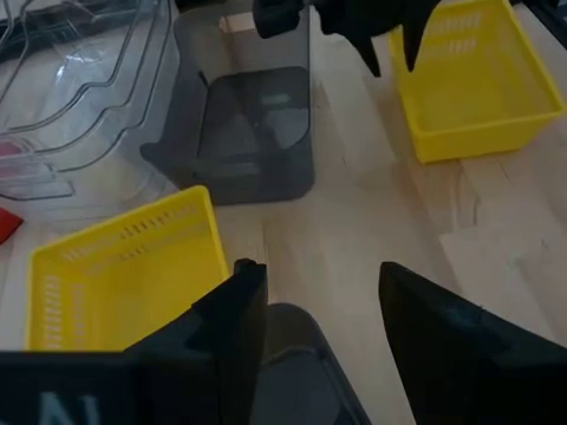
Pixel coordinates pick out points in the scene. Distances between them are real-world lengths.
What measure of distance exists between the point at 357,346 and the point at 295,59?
0.321 meters

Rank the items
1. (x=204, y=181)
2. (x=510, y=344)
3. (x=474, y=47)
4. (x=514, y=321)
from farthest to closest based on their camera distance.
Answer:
(x=474, y=47), (x=204, y=181), (x=514, y=321), (x=510, y=344)

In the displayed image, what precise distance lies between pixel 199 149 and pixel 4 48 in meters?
0.402

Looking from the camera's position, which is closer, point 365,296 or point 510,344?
point 510,344

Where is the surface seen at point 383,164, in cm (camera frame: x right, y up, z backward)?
(9.4, 4.5, -35.7)

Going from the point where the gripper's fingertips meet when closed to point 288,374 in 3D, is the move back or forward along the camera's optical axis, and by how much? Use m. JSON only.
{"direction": "forward", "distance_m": 0.173}

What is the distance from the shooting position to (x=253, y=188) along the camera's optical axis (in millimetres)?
334

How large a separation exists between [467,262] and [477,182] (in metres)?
0.078

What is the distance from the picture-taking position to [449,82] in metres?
0.391

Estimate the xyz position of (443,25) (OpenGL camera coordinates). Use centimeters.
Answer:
(16.1, 18.8, -37.9)

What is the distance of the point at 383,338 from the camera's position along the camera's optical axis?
283 millimetres

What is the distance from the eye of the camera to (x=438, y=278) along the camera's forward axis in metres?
0.296

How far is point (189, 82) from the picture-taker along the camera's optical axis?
1.331 ft

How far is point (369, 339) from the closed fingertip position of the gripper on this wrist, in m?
0.197

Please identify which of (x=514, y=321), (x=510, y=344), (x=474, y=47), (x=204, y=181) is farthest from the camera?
(x=474, y=47)

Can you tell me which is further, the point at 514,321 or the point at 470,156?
the point at 470,156

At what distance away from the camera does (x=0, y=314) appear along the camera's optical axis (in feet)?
1.171

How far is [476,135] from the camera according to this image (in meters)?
0.308

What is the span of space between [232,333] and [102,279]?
321 mm

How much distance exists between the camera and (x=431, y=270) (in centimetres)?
30.0

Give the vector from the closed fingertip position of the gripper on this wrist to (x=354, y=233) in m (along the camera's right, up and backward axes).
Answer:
(0.048, 0.002, -0.220)

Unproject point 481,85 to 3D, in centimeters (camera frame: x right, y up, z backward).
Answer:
(20.1, 12.9, -38.1)

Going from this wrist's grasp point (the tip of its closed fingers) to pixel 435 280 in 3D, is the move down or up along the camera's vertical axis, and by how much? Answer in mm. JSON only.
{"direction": "down", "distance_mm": 33}

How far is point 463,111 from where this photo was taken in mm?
369

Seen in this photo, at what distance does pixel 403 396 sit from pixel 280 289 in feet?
0.395

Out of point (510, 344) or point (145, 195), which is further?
point (145, 195)

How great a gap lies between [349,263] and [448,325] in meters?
0.250
